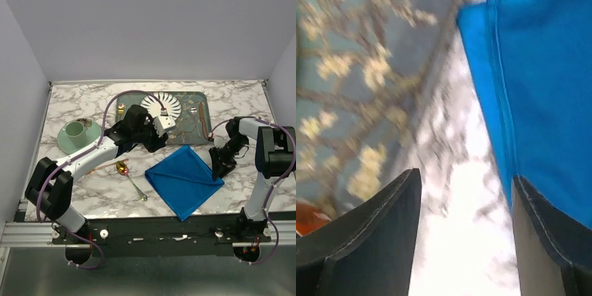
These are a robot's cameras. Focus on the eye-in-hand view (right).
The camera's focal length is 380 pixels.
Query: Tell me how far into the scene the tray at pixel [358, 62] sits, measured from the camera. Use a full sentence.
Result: The photo places the tray at pixel [358, 62] at a depth of 30.1 cm.
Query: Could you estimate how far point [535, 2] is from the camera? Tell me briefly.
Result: Point [535, 2] appears at a camera distance of 28.0 cm.
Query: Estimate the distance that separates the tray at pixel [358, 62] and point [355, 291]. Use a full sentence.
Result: Taking depth into account, the tray at pixel [358, 62] and point [355, 291] are 24.9 cm apart.
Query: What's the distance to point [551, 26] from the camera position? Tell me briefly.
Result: The camera is separated from point [551, 26] by 27.8 cm.
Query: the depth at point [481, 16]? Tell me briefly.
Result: Point [481, 16] sits 28.6 cm from the camera.
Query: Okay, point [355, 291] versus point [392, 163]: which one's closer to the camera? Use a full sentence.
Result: Of point [392, 163] and point [355, 291], the one nearer the lens is point [355, 291].
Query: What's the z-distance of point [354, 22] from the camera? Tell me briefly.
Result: Point [354, 22] lies at roughly 30.5 cm from the camera.
